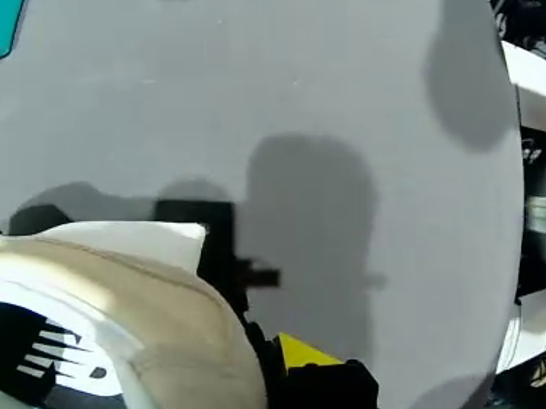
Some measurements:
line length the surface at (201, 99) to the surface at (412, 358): 345 millimetres
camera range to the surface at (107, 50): 248 millimetres
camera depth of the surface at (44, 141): 248 millimetres
